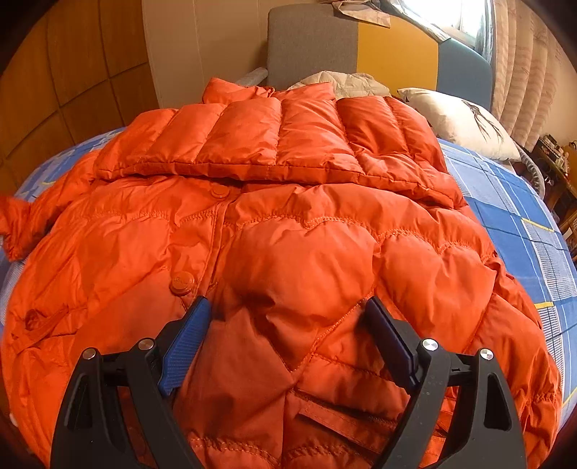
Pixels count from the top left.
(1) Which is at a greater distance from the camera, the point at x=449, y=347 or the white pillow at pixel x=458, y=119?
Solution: the white pillow at pixel x=458, y=119
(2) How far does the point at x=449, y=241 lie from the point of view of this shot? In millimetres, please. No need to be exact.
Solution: around 137 mm
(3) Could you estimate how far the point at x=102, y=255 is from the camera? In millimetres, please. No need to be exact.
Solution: around 123 mm
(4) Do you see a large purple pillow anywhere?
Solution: no
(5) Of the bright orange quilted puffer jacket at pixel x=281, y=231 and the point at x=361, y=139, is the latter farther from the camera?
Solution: yes
